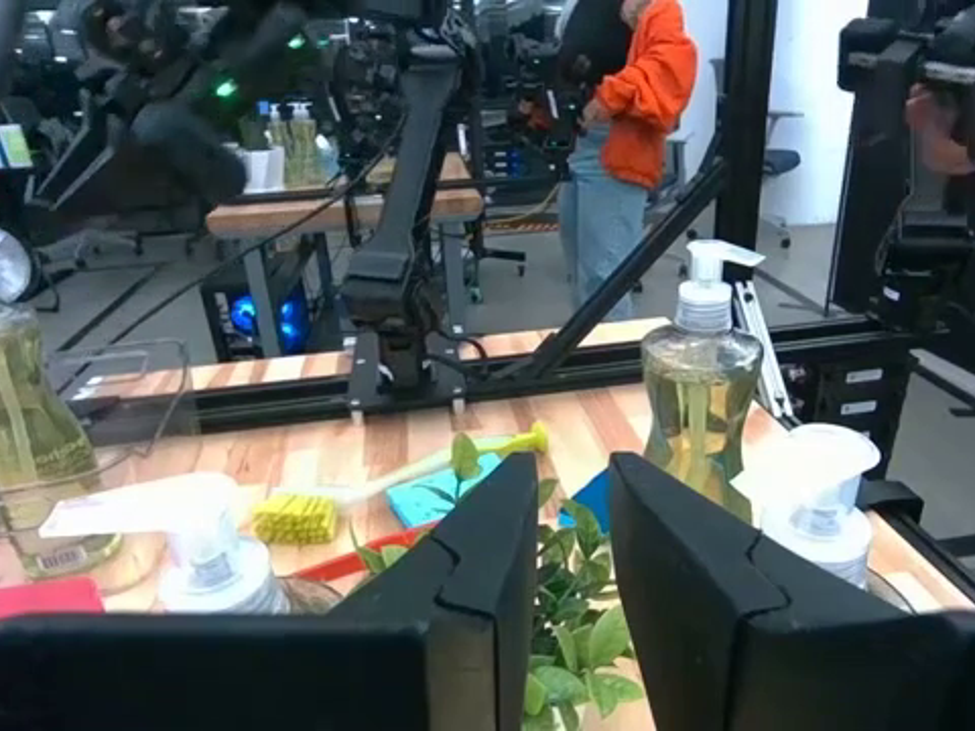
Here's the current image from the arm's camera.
**Question:** Along the approach direction, how far is the bottle at (703, 356) past the fingertips? No need to be exact.
**Answer:** 228 mm

**Question:** If the gripper were to line up with the bottle at (703, 356), would it shift left or right?
**Answer:** right

